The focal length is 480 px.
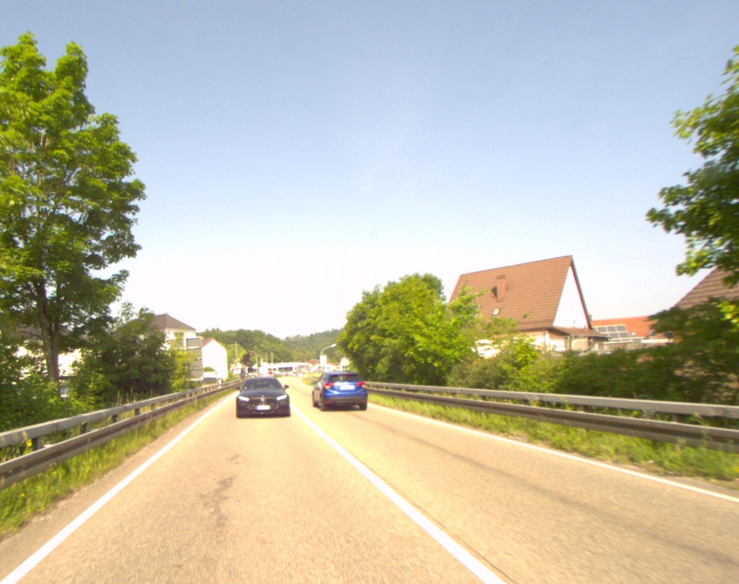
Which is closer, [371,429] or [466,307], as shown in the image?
[371,429]

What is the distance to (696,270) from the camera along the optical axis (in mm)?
9130

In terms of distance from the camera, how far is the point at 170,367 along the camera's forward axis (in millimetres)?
18701

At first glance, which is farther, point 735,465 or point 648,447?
point 648,447

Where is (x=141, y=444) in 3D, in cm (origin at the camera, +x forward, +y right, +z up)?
(960, -507, -334)

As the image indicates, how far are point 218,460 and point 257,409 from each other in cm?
714

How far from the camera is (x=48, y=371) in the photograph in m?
11.9

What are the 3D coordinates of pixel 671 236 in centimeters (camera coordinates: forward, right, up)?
(985, 478, 79)

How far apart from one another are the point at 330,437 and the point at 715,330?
7.23 m

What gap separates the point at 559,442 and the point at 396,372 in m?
18.3

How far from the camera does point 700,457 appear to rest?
7.82m

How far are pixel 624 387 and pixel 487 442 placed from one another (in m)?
3.12

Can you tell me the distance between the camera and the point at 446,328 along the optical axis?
21.0m

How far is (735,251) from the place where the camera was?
9062 millimetres

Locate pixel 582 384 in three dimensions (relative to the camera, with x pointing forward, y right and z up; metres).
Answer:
(13.40, 5.03, -2.39)

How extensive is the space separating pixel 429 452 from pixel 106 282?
11367 mm

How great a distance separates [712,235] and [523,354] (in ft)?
24.1

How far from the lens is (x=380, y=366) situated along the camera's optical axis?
1121 inches

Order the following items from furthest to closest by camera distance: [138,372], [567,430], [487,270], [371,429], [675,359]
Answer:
1. [487,270]
2. [138,372]
3. [371,429]
4. [675,359]
5. [567,430]

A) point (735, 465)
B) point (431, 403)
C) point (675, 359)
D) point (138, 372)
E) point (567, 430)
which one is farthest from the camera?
point (138, 372)

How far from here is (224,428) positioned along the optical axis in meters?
13.9

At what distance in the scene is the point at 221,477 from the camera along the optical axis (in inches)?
278
